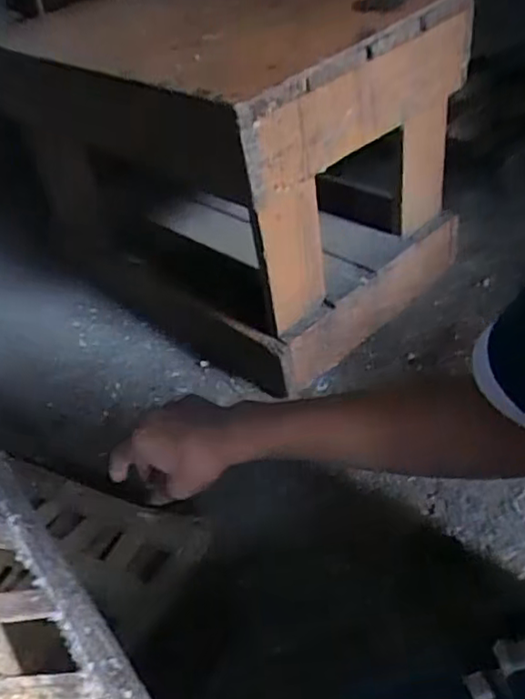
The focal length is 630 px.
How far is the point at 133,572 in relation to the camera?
2.185ft

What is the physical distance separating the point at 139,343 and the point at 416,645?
0.664 m

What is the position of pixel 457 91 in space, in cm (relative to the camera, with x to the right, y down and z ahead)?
(27.5, -36.4, 91.6)

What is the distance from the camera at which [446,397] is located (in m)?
0.479

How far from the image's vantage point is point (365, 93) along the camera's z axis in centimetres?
78.1

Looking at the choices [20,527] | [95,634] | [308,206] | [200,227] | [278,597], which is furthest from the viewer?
[200,227]

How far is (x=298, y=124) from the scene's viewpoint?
0.735m

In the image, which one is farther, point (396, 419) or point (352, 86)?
point (352, 86)

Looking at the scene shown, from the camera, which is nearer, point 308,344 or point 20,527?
point 20,527

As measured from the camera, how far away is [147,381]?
1.023 meters

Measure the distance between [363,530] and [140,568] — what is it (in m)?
0.257

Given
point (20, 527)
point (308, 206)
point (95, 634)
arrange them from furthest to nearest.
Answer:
point (308, 206)
point (20, 527)
point (95, 634)

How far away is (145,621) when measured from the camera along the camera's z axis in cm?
62.9

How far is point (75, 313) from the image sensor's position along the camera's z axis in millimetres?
1194

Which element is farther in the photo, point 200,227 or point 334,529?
point 200,227

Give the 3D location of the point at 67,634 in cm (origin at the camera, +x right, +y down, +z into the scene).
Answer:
(-12.2, 17.9, 38.8)

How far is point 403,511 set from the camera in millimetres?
742

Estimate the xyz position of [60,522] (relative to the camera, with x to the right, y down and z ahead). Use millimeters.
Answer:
(-232, 198, 717)

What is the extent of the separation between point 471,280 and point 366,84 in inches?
16.48

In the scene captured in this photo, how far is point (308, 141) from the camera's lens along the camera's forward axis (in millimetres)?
750

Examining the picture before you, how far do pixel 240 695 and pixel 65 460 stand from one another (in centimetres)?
46.3

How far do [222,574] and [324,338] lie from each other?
37.0 centimetres

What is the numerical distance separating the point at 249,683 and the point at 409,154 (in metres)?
0.709
